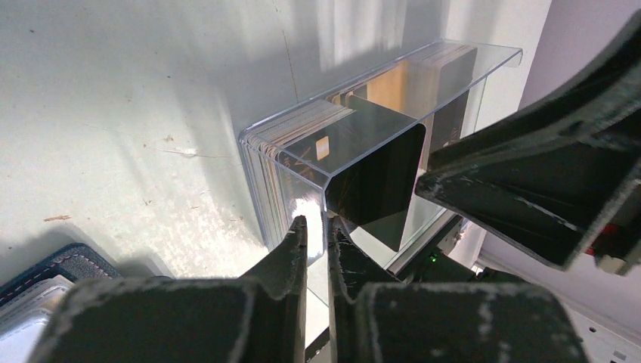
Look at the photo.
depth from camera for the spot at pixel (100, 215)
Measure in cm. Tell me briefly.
Around 12.9 cm.

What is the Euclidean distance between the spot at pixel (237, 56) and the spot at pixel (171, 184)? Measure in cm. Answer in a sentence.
It's about 6.4 cm.

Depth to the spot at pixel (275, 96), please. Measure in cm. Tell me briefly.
Close to 16.7 cm.

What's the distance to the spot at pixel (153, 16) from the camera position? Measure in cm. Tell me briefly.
Looks like 11.4 cm.

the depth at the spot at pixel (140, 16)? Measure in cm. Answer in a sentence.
I'd estimate 11.2 cm.

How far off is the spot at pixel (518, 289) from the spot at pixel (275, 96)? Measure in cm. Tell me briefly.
Roughly 15.1 cm in a straight line.

